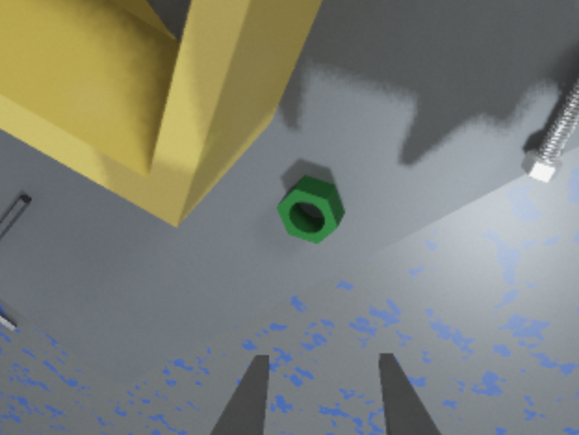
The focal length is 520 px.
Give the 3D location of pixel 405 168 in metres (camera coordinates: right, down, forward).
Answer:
(0.031, -0.013, 0.138)

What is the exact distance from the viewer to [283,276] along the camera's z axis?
176 mm

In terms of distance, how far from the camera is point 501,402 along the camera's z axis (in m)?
0.17

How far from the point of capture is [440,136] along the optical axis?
13.0 cm

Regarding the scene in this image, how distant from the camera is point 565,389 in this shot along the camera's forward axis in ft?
0.53

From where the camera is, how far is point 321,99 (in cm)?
13.6

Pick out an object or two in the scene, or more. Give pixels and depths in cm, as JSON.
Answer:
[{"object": "bolt", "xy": [574, 105], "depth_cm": 10.9}, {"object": "nut", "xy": [305, 220], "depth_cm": 15.5}]

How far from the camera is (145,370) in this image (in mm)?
240

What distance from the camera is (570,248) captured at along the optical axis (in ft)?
0.44

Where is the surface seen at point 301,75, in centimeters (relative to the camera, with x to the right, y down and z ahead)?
(0.4, -3.5, 13.5)

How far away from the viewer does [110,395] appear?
266mm
